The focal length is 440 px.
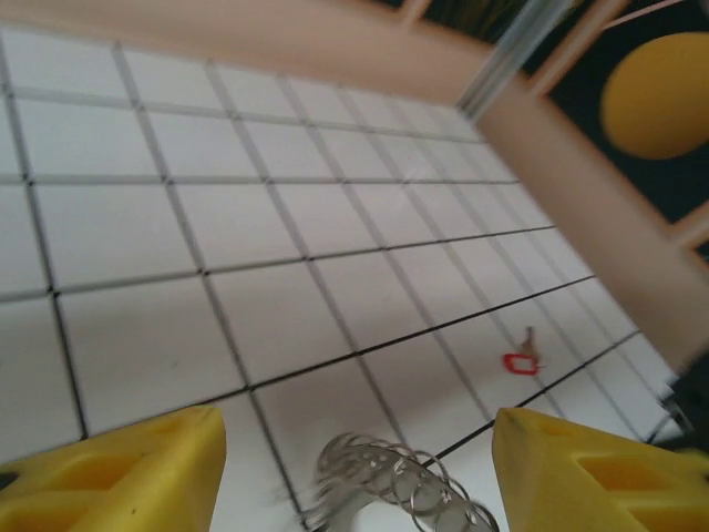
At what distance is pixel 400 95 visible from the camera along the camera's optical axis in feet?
2.450

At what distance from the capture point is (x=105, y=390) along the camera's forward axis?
0.858ft

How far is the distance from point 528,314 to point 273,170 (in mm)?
344

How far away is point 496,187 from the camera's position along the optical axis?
0.705m

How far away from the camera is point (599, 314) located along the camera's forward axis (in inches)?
24.23

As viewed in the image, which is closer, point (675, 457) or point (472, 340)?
point (675, 457)

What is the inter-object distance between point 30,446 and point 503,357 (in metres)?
0.399

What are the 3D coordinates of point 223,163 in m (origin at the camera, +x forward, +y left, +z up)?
(0.432, 0.128, 0.104)

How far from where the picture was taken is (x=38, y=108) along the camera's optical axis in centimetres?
36.5

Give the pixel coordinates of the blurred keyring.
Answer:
[388,487]

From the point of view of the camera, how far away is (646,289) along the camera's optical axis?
68.7 cm

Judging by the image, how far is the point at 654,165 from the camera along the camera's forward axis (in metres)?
0.666

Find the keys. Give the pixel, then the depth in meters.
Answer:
[517, 360], 0.463 meters

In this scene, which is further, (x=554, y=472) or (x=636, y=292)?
(x=636, y=292)

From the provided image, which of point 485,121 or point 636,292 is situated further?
point 485,121

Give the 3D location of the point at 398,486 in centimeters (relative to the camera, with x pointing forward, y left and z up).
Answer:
(17.7, -1.9, -8.8)

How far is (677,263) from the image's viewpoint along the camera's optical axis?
0.655 meters

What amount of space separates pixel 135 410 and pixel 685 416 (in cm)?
27.8

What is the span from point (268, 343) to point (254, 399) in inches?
1.85
